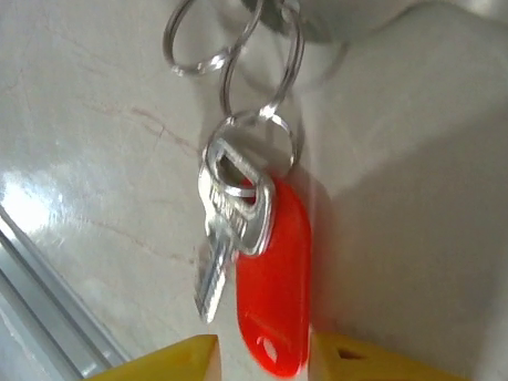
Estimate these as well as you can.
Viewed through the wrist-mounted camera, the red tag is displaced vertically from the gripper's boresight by 0.6 inches up.
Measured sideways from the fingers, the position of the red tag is 0.1 inches right.
